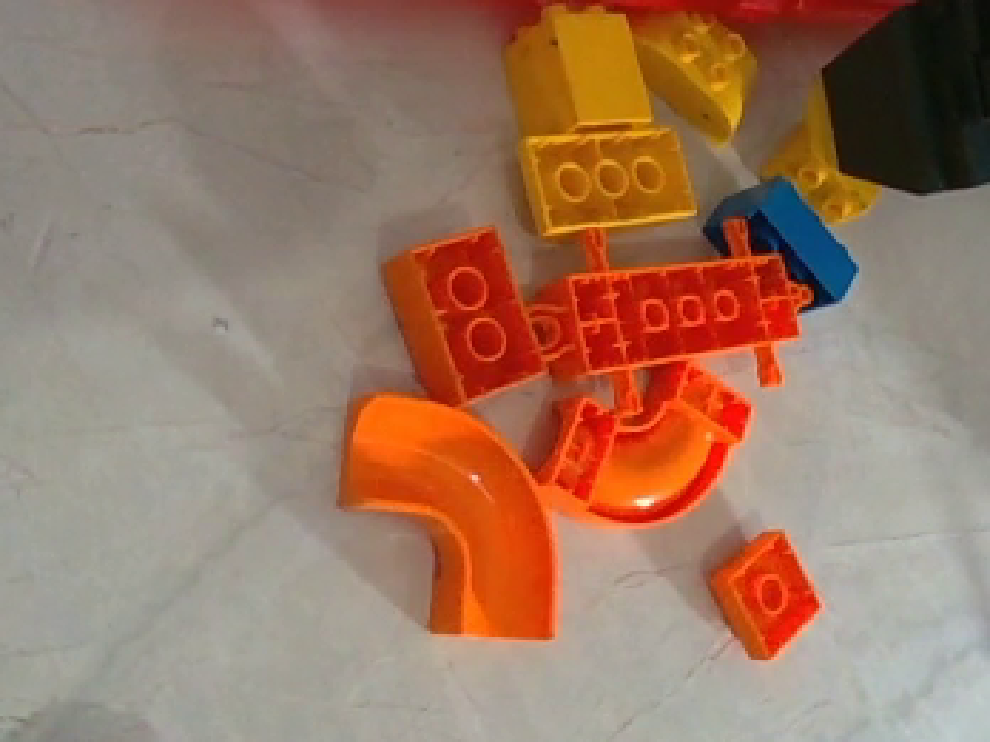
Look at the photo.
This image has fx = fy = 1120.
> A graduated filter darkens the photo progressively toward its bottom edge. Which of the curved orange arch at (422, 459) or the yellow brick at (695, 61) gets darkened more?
the curved orange arch
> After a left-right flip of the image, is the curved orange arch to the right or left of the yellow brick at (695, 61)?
right
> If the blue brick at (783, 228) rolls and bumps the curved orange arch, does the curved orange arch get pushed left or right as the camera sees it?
left
